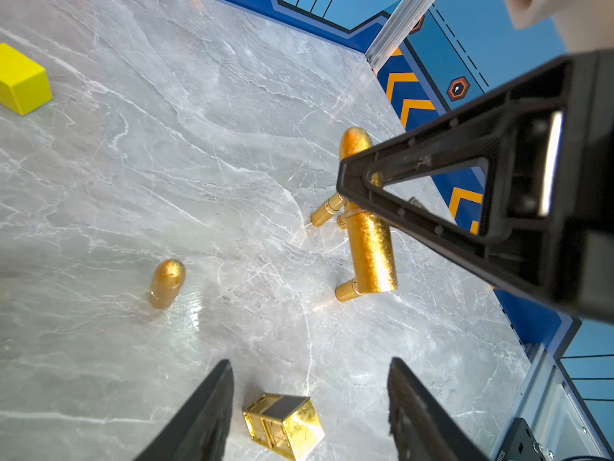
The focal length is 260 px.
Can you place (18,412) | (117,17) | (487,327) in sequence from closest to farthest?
(18,412), (117,17), (487,327)

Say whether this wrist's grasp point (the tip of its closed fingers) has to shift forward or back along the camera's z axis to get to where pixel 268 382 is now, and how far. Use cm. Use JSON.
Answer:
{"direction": "forward", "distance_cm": 13.1}

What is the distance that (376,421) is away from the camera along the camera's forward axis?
26.4cm

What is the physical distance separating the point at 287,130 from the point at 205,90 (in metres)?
0.11

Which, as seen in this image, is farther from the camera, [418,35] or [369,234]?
[418,35]

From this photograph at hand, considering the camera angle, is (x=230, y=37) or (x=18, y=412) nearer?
(x=18, y=412)

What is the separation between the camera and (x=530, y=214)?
0.268 ft

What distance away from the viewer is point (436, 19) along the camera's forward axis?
0.56 m

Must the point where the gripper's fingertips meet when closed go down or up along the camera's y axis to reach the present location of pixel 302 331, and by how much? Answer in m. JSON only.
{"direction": "down", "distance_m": 0.046}

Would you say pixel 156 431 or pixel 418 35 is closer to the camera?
pixel 156 431

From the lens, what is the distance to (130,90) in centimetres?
26.8

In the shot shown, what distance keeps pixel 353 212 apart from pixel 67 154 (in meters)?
0.24

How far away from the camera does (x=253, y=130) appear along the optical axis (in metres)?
0.33

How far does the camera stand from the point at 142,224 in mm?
225

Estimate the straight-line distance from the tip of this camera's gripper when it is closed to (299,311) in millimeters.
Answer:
174

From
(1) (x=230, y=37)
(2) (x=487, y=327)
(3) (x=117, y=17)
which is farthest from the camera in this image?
(2) (x=487, y=327)

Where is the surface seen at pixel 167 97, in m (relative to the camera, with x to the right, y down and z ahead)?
(-0.155, -0.139, 0.288)

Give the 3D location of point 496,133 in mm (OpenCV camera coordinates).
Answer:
(68, -32, 90)

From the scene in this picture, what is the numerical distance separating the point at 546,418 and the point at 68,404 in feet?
2.03

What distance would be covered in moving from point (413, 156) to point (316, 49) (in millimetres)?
511

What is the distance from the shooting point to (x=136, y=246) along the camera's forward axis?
0.21 metres

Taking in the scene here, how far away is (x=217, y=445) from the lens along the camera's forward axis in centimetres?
6.9

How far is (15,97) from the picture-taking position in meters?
0.20

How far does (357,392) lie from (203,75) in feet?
1.28

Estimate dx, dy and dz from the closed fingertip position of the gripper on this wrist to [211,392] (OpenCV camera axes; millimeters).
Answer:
(-29, -5, -21)

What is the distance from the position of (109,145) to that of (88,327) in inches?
5.79

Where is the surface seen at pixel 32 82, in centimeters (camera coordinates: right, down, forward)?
(-21.0, -10.7, 20.0)
